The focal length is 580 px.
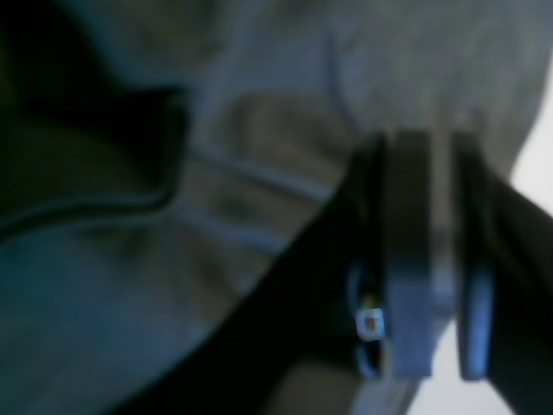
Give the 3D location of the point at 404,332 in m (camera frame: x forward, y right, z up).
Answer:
(0.092, 0.021, -0.020)

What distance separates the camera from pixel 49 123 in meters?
0.111

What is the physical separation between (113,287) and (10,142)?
1.86 inches

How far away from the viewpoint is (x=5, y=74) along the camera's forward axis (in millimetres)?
114

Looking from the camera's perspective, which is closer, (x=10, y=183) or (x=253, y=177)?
(x=10, y=183)

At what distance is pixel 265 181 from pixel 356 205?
0.064 metres

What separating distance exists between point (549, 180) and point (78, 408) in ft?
0.681

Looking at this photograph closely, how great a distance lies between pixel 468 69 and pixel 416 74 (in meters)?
0.026

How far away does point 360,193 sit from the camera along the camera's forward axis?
9.4 centimetres

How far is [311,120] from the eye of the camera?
155mm

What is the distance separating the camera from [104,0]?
0.378 ft

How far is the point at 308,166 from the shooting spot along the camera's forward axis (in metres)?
0.160

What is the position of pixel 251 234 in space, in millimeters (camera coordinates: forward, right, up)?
(157, -5, -7)

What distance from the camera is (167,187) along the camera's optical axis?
0.117 m

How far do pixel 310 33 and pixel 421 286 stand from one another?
8.1 centimetres

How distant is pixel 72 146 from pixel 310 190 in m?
0.069

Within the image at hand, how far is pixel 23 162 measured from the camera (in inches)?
4.07

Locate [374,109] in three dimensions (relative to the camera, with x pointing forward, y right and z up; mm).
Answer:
(167, 29, 28)

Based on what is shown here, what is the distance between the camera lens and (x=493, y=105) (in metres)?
0.201
